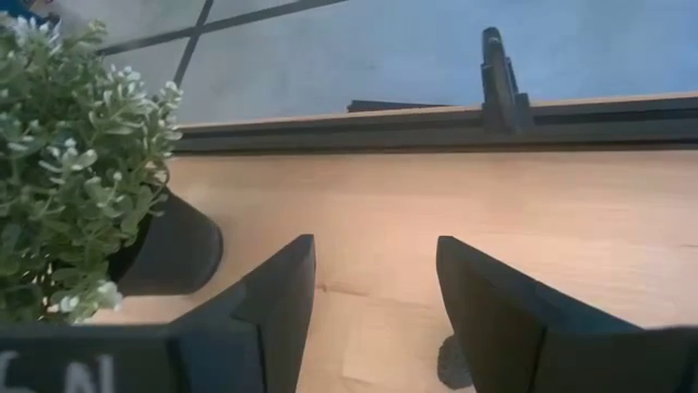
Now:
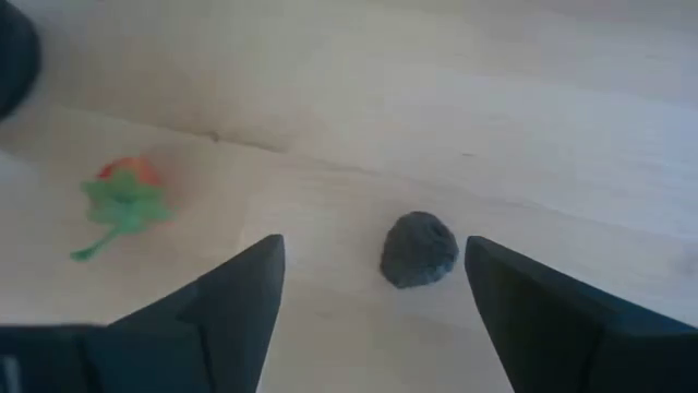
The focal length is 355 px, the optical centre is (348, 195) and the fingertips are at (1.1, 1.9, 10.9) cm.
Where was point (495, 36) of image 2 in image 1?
[498, 207]
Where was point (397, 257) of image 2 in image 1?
[446, 367]
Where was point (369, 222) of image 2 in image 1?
[425, 342]
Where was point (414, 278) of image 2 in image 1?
[461, 381]
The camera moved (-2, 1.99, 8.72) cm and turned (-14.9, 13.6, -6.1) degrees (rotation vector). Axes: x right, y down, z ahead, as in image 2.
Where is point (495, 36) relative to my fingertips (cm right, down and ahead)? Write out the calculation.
Match in image 1: (498, 207)
Lens distortion: small
Without the rotation = (498, 207) rotated by (14.9, -13.6, 6.1) degrees = (411, 126)
Disparity in y = 126 - 36 = 90 px
Pixels from centre = 126 - 195 = -69 px
Depth = (focal length * move down - pixels from centre * move ahead) / disparity = (355 * 1.99 - (-69) * 8.72) / 90 = (706.45 - (-601.68)) / 90 = 1308.13 / 90 = 14.5 cm
Right of the camera = (x - centre x) * depth / focal length = (495 - 348) * 14.5 / 355 = 6.0 cm
Down from the camera = (y - centre y) * depth / focal length = (36 - 195) * 14.5 / 355 = -6.5 cm
Offset = (right, down, depth) - fingertips = (6.0, -6.5, 14.5) - (1.1, 1.9, 10.9) = (4.9, -8.4, 3.6) cm
Between the fingers? no
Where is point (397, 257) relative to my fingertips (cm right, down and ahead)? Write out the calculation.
Match in image 1: (446, 367)
Lens distortion: small
Without the rotation = (446, 367) rotated by (14.9, -13.6, 6.1) degrees = (343, 264)
Disparity in x = 343 - 397 = -54 px
Pixels from centre = 343 - 348 = -5 px
Depth = (focal length * move right - pixels from centre * move ahead) / disparity = (355 * (-2) - (-5) * 8.72) / (-54) = (-710 - (-43.6)) / (-54) = -666.4 / (-54) = 12.3 cm
Right of the camera = (x - centre x) * depth / focal length = (397 - 348) * 12.3 / 355 = 1.7 cm
Down from the camera = (y - centre y) * depth / focal length = (257 - 195) * 12.3 / 355 = 2.1 cm
Offset = (right, down, depth) - fingertips = (1.7, 2.1, 12.3) - (1.1, 1.9, 10.9) = (0.6, 0.2, 1.4) cm
Between the fingers? maybe
